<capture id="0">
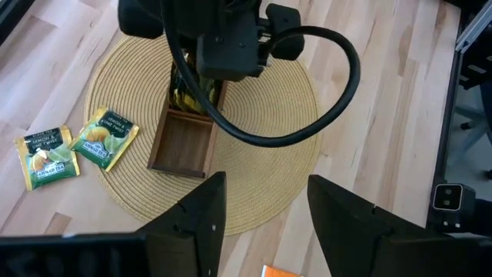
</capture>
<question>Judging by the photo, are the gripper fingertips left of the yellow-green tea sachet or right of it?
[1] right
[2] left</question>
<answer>1</answer>
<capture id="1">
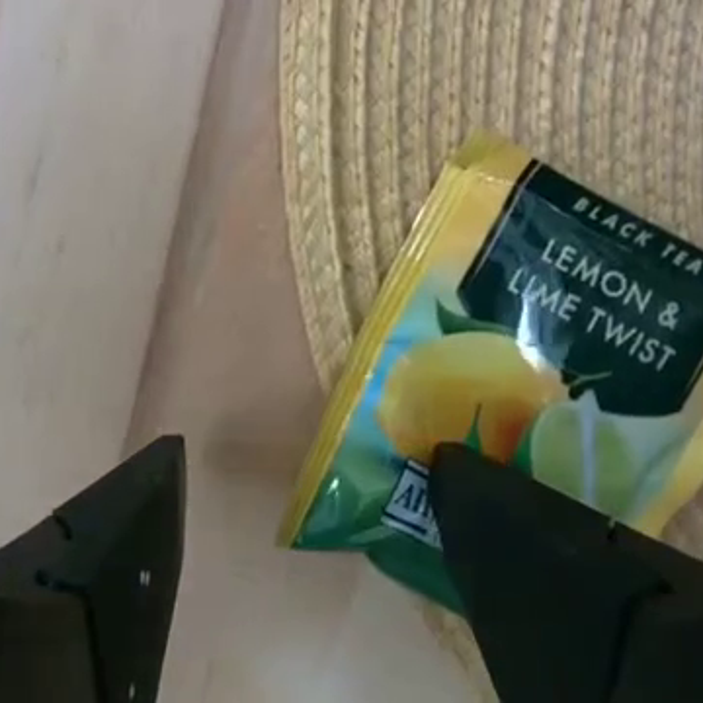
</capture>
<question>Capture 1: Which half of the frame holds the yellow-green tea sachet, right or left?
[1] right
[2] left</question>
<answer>1</answer>
